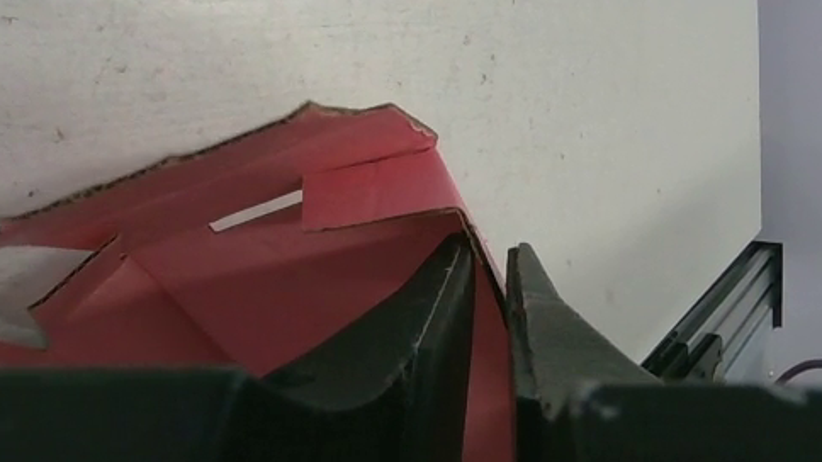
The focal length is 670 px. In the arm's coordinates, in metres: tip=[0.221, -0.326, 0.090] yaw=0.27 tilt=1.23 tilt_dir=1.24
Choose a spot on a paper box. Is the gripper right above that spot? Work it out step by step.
Paper box: at (233, 253)
Going straight down, the gripper lands at: (273, 237)
Offset right in the image: about -0.028 m
Offset up in the image: about -0.001 m
Image right, in the arm's axes = (cos(yaw), sin(yaw)) = (cos(0.27), sin(0.27)) = (0.964, 0.267)
Image up, in the arm's axes = (-sin(yaw), cos(yaw)) = (-0.267, 0.964)
Move = offset right * image right + offset up * image up = -0.028 * (0.964, 0.267) + (-0.001) * (-0.267, 0.964) = (-0.027, -0.008) m
Target = tip + move = (0.221, -0.326) + (-0.027, -0.008) = (0.194, -0.334) m
Length of the move = sqrt((-0.027)^2 + (-0.008)^2) = 0.028 m
Lined up (within 0.02 m)? 0.028 >= 0.02, so no
